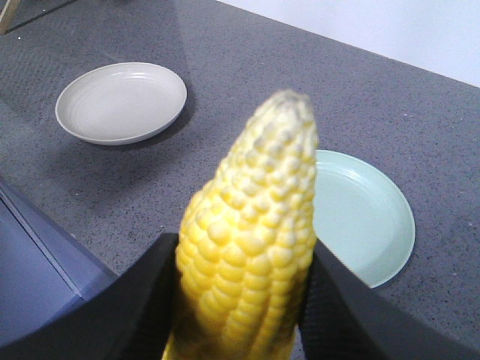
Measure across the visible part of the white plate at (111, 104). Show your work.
Physical size ≈ 19.7 cm
Edge pixels: (55, 114), (186, 93)
Size in the image = sqrt((186 - 55)^2 + (114 - 93)^2) = 133 px
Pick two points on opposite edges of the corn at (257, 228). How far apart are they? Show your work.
Physical size ≈ 3.7 cm
Edge pixels: (183, 219), (315, 236)
Size in the image = sqrt((315 - 183)^2 + (236 - 219)^2) = 133 px
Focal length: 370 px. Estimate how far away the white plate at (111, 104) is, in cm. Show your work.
Depth = focal length * physical size / size in the image = 370 * 19.7 / 133 = 54.8 cm
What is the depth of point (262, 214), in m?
0.091
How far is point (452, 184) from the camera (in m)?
0.492
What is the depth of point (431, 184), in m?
0.491
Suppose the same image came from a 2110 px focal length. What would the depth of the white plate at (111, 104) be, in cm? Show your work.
Depth = focal length * physical size / size in the image = 2110 * 19.7 / 133 = 312.5 cm
